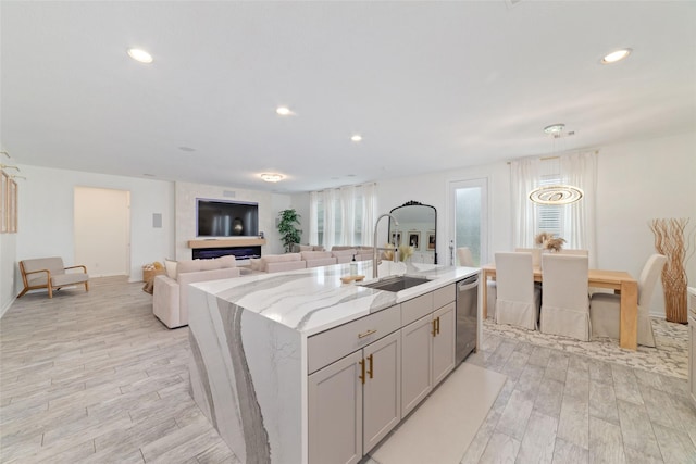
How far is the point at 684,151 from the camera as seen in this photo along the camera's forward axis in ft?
12.1

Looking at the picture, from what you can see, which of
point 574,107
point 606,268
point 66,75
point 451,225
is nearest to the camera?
point 66,75

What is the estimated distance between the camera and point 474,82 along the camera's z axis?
7.74 ft

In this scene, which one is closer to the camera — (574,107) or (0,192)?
(574,107)

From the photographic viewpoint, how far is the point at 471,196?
568 cm

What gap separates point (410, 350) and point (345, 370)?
67 cm

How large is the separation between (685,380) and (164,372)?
463 cm

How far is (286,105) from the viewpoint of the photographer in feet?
9.24

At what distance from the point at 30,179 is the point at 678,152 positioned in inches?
448

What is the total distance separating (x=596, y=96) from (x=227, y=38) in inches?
133

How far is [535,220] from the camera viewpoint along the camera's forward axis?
15.6ft

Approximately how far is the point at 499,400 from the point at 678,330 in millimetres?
3286

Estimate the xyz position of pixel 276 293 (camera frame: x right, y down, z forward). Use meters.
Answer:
(-0.47, 0.41, 1.75)

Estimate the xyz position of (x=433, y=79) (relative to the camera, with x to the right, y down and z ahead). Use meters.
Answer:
(0.75, -1.34, 2.33)

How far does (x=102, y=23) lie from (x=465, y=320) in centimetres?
363

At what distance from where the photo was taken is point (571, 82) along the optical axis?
7.76ft

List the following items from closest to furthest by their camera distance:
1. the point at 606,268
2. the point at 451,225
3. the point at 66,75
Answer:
1. the point at 66,75
2. the point at 606,268
3. the point at 451,225

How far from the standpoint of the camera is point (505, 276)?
359 cm

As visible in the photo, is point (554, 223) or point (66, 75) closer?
point (66, 75)

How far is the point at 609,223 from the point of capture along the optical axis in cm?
423

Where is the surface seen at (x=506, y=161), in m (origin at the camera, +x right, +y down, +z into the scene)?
(3.06, -1.37, 5.12)

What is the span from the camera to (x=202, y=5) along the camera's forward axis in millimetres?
1543

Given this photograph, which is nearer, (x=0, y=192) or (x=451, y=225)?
(x=0, y=192)
